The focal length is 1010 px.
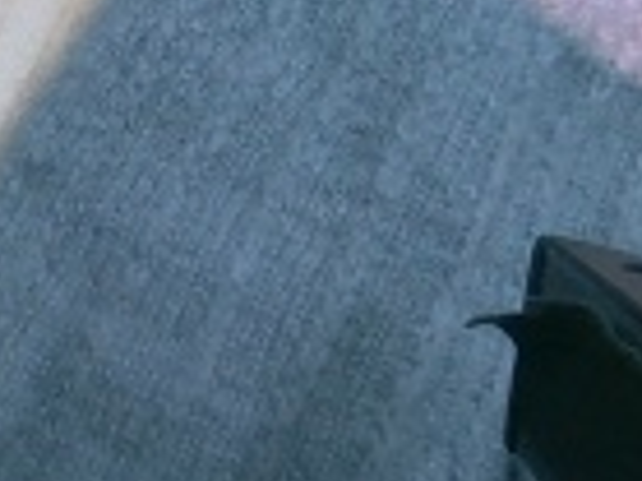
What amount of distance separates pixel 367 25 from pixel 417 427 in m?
0.064

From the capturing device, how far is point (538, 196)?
164 mm

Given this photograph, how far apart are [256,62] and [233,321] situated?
42 mm

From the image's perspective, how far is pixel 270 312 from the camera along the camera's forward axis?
14.9 cm

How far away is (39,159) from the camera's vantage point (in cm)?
14.8

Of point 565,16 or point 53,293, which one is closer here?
point 53,293

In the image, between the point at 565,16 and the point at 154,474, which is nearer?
the point at 154,474

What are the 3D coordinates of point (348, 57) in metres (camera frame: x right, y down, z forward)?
(0.004, -0.028, 0.164)

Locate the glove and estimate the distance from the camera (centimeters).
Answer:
(330, 279), 15.2 centimeters

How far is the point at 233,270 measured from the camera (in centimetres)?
14.9

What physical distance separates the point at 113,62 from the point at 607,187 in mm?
80

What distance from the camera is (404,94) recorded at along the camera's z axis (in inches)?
6.44

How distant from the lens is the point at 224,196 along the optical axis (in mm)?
153

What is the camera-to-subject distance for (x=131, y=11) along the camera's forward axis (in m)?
0.159

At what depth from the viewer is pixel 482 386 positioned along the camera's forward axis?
0.502 feet

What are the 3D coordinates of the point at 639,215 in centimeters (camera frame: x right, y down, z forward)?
(4.9, -0.3, 16.8)
